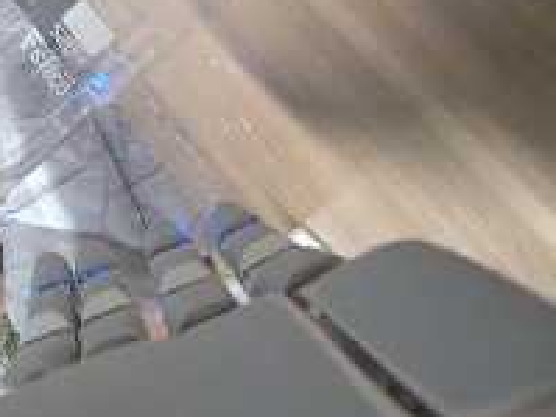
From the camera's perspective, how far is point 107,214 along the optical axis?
0.771 meters

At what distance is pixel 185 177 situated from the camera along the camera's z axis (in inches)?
26.10

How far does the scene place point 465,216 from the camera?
0.578 feet

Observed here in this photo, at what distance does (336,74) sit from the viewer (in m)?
0.178

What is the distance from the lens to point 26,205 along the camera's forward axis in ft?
2.519

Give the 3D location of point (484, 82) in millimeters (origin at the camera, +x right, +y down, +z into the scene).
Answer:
(35, -21, 129)

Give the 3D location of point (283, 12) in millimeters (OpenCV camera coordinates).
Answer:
(0, -49, 178)

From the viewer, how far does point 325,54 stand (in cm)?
17.4

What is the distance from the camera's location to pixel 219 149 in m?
0.390

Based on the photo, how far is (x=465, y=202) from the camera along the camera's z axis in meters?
0.172

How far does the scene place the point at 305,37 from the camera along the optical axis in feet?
0.582
